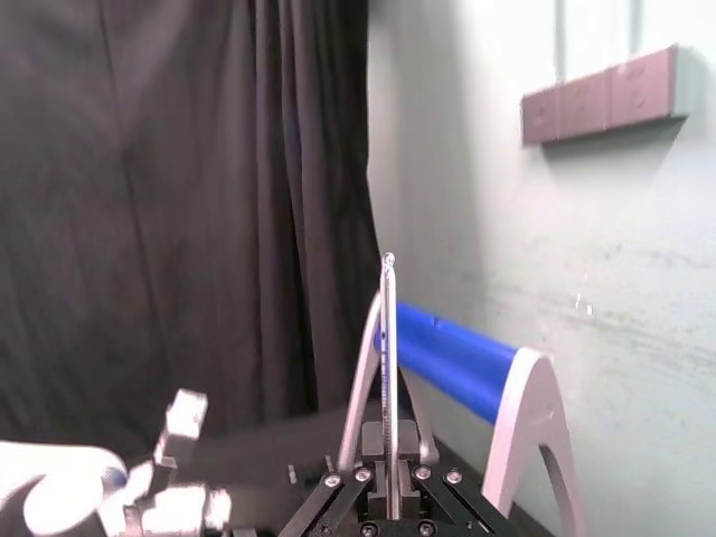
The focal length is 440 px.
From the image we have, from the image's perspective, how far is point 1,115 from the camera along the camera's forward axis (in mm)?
1172

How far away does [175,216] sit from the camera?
48.30 inches

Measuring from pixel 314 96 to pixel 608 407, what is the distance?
85.0cm

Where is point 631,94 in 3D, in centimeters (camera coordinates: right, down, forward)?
(36.6, -24.6, 59.3)

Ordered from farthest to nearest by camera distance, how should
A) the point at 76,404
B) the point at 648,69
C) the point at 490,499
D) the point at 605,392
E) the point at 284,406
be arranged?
the point at 76,404 → the point at 284,406 → the point at 605,392 → the point at 648,69 → the point at 490,499

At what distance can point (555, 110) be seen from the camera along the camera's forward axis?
2.344ft

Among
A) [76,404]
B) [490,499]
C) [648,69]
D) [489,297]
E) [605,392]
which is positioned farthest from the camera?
[76,404]

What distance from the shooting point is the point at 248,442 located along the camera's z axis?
0.78 m

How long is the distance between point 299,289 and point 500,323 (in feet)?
1.65

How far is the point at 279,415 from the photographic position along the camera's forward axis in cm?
116.1

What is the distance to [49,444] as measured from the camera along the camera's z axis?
131.1 centimetres

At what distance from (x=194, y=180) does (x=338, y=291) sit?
1.789ft

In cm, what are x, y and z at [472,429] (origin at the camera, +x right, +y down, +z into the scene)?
(28.8, 40.1, 114.5)

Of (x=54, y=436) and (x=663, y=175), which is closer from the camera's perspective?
(x=663, y=175)

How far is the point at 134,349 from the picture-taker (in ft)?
4.19

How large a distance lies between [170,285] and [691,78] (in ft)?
4.01

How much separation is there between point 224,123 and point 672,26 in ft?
3.28

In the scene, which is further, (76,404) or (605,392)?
(76,404)

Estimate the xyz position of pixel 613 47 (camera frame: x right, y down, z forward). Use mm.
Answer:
(371, -337, 643)

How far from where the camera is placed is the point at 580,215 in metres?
0.74

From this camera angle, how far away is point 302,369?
45.95 inches

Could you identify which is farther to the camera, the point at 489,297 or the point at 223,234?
the point at 223,234

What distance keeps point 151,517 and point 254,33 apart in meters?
1.14
